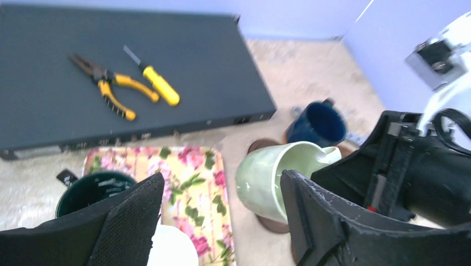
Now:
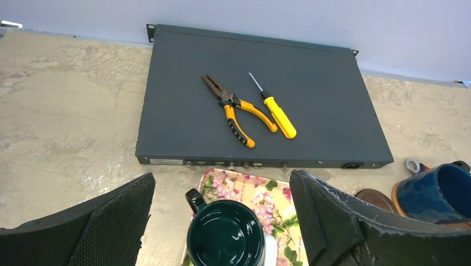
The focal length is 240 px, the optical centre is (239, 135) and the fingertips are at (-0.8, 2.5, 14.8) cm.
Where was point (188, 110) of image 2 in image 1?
[55, 93]
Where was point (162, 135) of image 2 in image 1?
[24, 124]
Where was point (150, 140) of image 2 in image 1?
[11, 132]
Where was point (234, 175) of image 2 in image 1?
[122, 151]
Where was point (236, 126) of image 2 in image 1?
[113, 101]
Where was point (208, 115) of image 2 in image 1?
[80, 95]
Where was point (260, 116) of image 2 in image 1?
[138, 88]
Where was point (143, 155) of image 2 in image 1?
[2, 149]
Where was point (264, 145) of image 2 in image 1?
[146, 115]
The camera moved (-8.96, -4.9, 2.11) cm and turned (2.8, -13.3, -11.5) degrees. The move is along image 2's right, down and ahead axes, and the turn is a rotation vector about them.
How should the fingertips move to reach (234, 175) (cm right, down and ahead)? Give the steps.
Same point in image 1: (122, 151)
Lens distortion: small
Corrected for the turn = (122, 151) rotated by (-2.8, 13.3, 11.5) degrees = (183, 144)
Shift in x = 183 - 234 = -51 px
Pixels from centre = 183 - 239 = -56 px
Depth = (focal length · move right - pixels from centre · move ahead) / shift = (240 · (-8.96) - (-56) · 2.11) / (-51) = (-2150.4 - (-118.16)) / (-51) = -2032.24 / (-51) = 39.8 cm
Right of the camera = (x - centre x) · depth / focal length = (234 - 239) · 39.8 / 240 = -0.8 cm
Down from the camera = (y - centre y) · depth / focal length = (175 - 135) · 39.8 / 240 = 6.6 cm
From the fingertips = (right, down, depth) - fingertips = (-0.8, 6.6, 39.8) - (-0.8, 2.5, 14.8) = (0.0, 4.1, 25.0) cm
Would closing now pinch that exact spot? no
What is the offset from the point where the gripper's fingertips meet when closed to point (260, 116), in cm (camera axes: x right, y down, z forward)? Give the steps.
Same point in image 1: (138, 88)
Lens distortion: small
Corrected for the turn = (138, 88) rotated by (-2.8, 13.3, 11.5) degrees = (208, 90)
Shift in x = 208 - 260 = -52 px
Pixels from centre = 208 - 239 = -31 px
Depth = (focal length · move right - pixels from centre · move ahead) / shift = (240 · (-8.96) - (-31) · 2.11) / (-52) = (-2150.4 - (-65.41)) / (-52) = -2084.99 / (-52) = 40.1 cm
Right of the camera = (x - centre x) · depth / focal length = (260 - 239) · 40.1 / 240 = 3.5 cm
Down from the camera = (y - centre y) · depth / focal length = (116 - 135) · 40.1 / 240 = -3.2 cm
From the fingertips = (right, down, depth) - fingertips = (3.5, -3.2, 40.1) - (-0.8, 2.5, 14.8) = (4.3, -5.7, 25.3) cm
Would closing now pinch that exact spot? no
